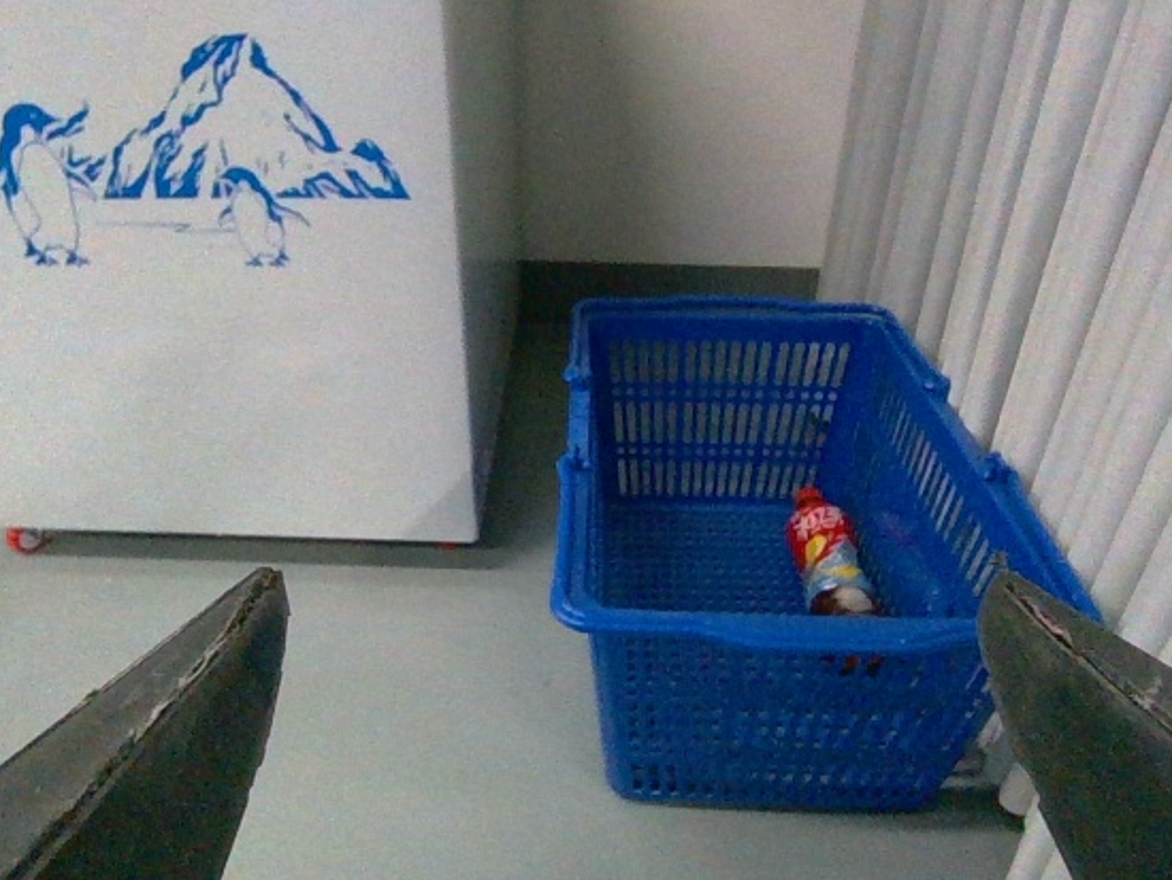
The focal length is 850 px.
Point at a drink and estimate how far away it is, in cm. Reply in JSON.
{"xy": [827, 559], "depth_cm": 84.4}
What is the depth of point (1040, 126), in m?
0.58
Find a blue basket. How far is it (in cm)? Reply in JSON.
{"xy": [727, 734], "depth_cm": 64.7}
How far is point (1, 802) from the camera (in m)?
0.07
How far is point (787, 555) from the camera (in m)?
0.93
